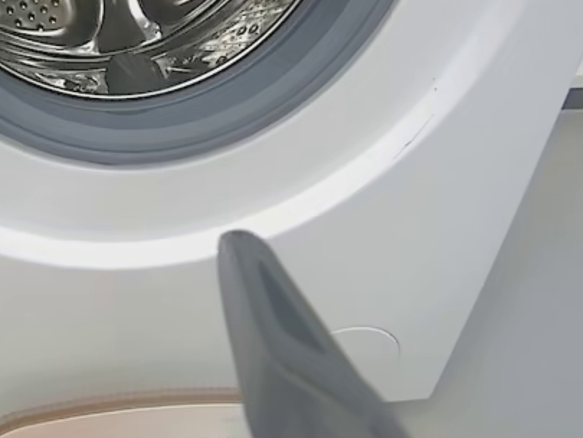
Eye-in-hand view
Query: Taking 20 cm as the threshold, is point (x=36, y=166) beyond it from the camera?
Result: Yes.
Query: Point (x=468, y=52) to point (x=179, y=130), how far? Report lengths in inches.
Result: That's roughly 8.0 in.
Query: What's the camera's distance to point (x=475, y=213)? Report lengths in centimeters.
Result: It's about 60.2 cm away.
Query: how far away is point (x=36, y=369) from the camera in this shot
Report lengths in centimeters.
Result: Estimated at 55.3 cm.
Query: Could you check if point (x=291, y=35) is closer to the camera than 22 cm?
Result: No.
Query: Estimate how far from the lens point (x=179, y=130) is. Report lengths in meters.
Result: Its depth is about 0.487 m.
